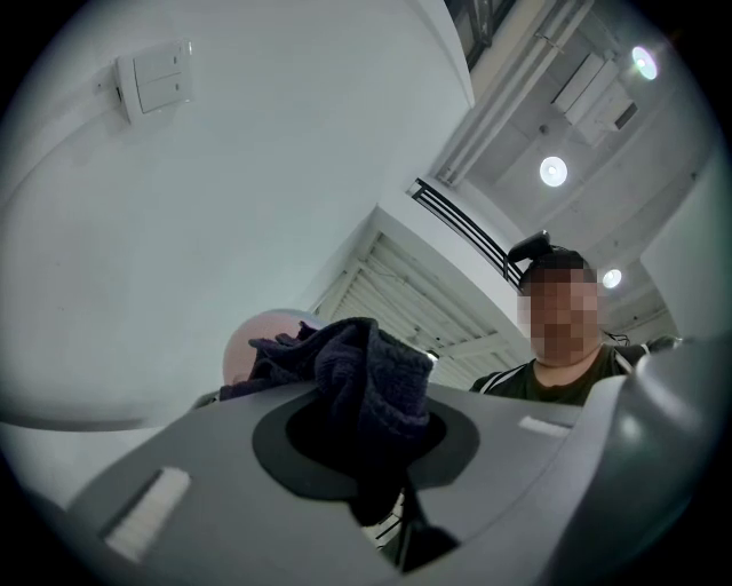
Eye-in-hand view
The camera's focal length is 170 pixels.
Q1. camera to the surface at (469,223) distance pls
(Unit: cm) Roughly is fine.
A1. 211 centimeters

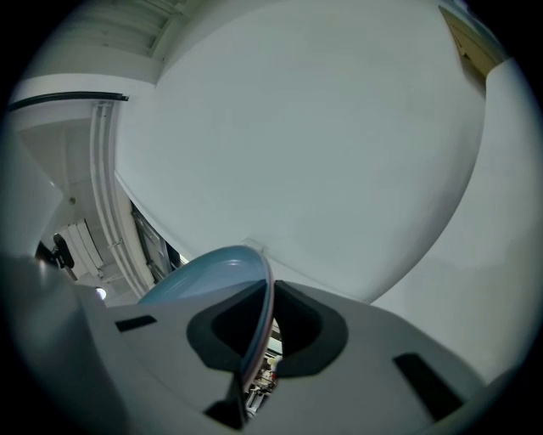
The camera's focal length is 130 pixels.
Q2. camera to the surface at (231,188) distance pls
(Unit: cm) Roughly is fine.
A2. 49 centimeters

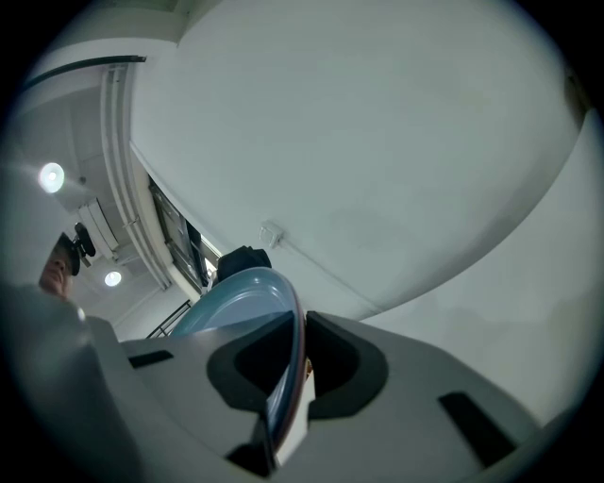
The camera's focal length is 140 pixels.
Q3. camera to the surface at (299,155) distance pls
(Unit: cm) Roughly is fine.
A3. 37 centimeters

